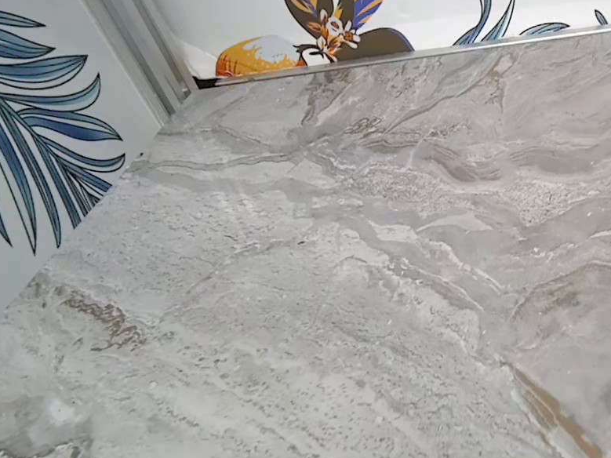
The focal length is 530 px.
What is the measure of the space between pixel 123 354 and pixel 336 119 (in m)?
0.192

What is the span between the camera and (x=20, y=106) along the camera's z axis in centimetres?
42.6

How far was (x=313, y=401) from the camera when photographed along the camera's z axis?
20.9cm

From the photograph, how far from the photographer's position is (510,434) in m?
0.163

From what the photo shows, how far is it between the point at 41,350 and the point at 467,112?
0.837 feet

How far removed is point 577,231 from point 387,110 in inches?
6.88

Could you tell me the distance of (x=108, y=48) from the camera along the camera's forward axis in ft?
1.617

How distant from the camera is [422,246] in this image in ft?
0.828

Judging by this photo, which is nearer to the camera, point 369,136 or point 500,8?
point 369,136

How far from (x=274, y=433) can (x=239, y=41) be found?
1.248 ft

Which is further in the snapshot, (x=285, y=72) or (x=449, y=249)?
(x=285, y=72)

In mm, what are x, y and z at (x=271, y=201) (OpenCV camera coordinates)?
(-15, -14, 329)

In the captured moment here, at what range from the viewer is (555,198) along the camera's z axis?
24.2 centimetres

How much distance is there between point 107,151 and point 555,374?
1.291 feet

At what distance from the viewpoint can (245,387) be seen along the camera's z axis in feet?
0.750

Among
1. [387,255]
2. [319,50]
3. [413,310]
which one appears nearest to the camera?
[413,310]

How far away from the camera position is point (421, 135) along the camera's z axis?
32.8 centimetres

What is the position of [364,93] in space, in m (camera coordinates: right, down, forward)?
(0.045, -0.089, 0.392)

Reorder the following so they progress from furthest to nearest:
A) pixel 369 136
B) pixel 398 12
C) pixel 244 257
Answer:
pixel 398 12
pixel 369 136
pixel 244 257

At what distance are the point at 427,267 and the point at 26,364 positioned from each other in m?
0.192

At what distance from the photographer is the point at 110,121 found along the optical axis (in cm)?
48.4

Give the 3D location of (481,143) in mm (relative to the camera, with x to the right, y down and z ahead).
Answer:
(102, -47, 298)

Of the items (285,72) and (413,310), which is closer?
(413,310)
